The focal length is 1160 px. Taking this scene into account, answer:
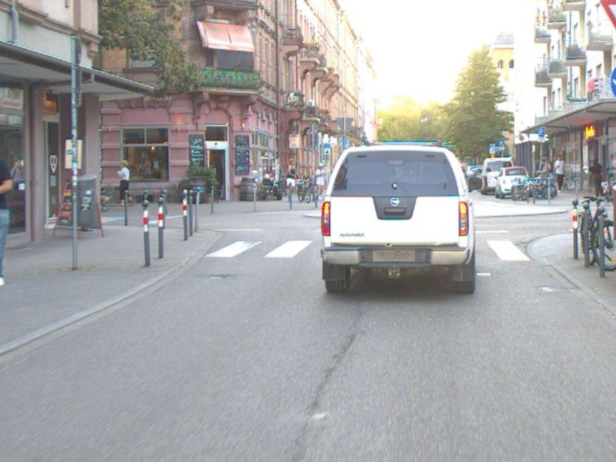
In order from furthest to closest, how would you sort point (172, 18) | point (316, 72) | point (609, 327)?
1. point (316, 72)
2. point (172, 18)
3. point (609, 327)

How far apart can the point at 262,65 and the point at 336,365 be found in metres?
47.8

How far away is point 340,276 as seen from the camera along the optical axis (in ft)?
46.1

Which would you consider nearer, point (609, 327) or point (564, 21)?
point (609, 327)

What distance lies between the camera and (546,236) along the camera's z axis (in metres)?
23.6

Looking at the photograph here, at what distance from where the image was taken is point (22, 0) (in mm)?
22243

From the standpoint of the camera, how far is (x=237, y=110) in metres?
50.6

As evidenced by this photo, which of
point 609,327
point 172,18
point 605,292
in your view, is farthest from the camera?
point 172,18

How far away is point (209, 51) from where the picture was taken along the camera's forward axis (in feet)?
165

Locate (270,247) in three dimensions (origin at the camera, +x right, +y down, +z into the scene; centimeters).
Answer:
(-65, 29, 2128)

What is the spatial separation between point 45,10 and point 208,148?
25.8 metres

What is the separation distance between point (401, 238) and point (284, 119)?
50131 millimetres

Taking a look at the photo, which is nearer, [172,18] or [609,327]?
[609,327]

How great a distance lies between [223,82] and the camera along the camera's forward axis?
4899cm

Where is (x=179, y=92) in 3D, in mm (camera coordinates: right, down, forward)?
(-5293, -5491, 49090)

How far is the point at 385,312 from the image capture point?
12.4 meters

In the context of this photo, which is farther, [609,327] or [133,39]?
[133,39]

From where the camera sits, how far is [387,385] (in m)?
8.22

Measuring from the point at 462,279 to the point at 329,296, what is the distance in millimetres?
1586

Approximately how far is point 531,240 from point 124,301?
1133cm

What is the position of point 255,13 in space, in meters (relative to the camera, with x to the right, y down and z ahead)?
(-2.23, -8.88, 49.83)

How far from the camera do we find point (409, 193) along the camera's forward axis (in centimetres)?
1325

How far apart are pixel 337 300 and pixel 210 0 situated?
36.3 meters
